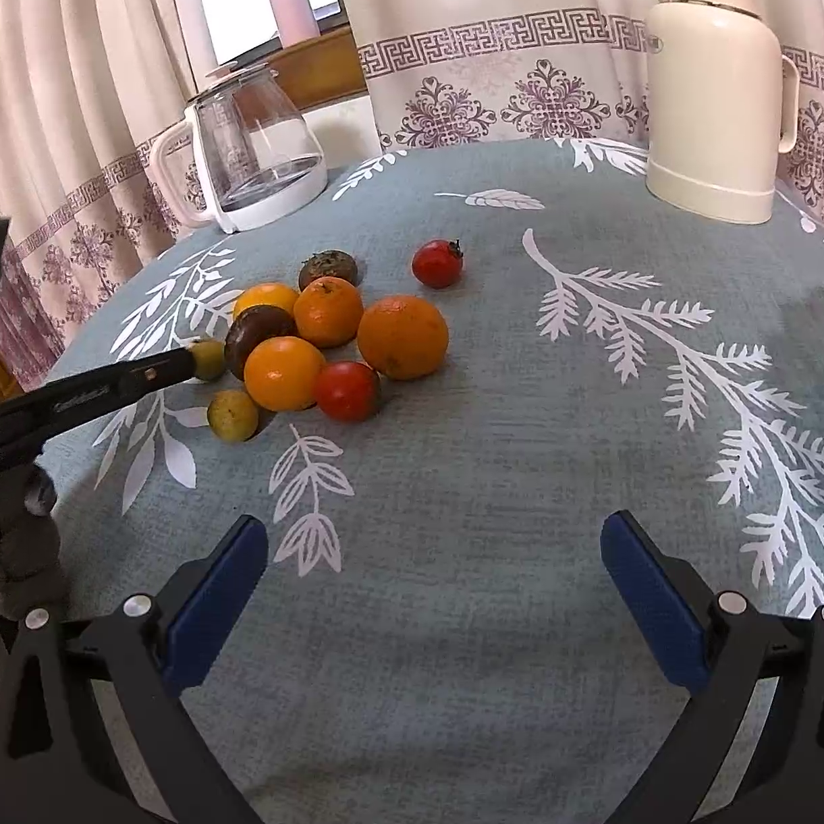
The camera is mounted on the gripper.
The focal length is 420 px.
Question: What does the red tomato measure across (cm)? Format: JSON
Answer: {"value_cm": 2.9}

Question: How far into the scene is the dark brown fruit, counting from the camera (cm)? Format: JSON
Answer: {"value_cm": 19.6}

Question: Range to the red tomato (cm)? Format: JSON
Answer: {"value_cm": 17.2}

